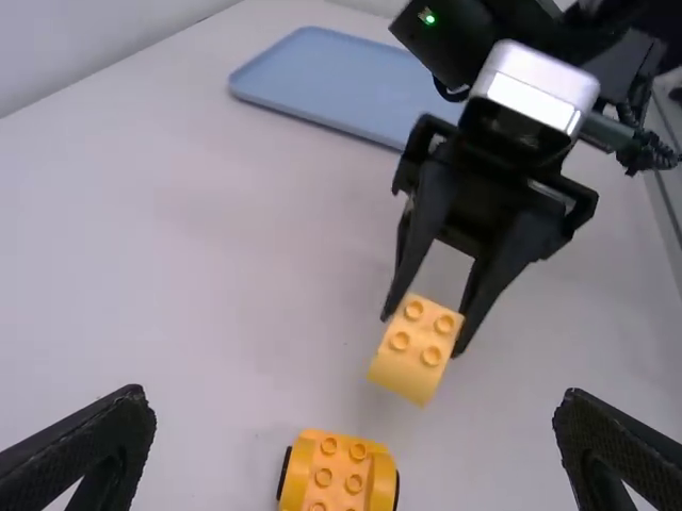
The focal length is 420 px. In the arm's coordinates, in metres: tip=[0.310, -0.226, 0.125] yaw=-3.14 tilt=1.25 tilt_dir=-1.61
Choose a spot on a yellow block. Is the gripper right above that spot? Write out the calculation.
Yellow block: at (412, 356)
Spot straight below the gripper: below the picture
Error right in the picture: about 0.036 m
Error up in the picture: about 0.061 m
Picture right, in the arm's axes = (cos(yaw), sin(yaw)) = (cos(-3.14), sin(-3.14)) = (-1.000, -0.002)
Picture up, in the arm's axes = (-sin(yaw), cos(yaw)) = (0.002, -1.000)
Move = error right * picture right + error up * picture up = 0.036 * (-1.000, -0.002) + 0.061 * (0.002, -1.000) = (-0.036, -0.061) m
Goal = tip + move = (0.310, -0.226) + (-0.036, -0.061) = (0.274, -0.287) m
Length of the move = sqrt((-0.036)^2 + (-0.061)^2) = 0.071 m
Lined up (within 0.02 m)? 0.071 >= 0.02, so no
